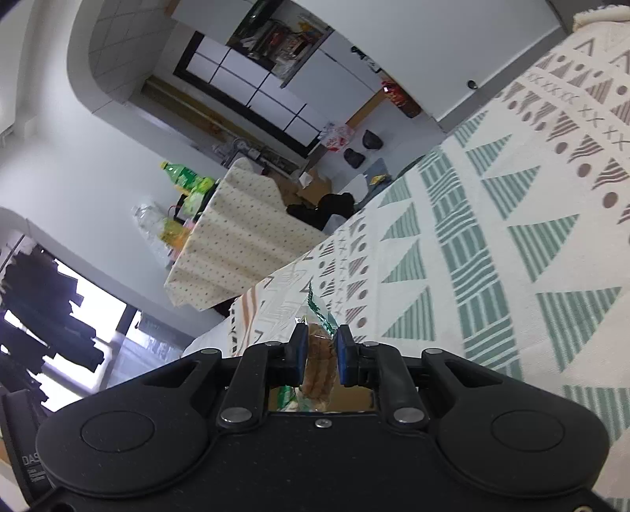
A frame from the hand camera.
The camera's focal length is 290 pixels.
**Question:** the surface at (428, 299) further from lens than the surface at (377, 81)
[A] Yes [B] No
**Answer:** B

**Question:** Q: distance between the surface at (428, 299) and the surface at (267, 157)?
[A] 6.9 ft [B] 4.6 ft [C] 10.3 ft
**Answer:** C

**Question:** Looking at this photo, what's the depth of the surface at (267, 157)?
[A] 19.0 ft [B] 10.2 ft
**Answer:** B

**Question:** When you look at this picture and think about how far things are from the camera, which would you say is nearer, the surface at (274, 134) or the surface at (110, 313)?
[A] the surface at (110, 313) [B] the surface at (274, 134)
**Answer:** A

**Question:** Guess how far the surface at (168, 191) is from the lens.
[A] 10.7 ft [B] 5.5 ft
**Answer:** B

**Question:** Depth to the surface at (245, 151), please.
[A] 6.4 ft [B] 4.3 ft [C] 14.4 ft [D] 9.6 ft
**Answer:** D

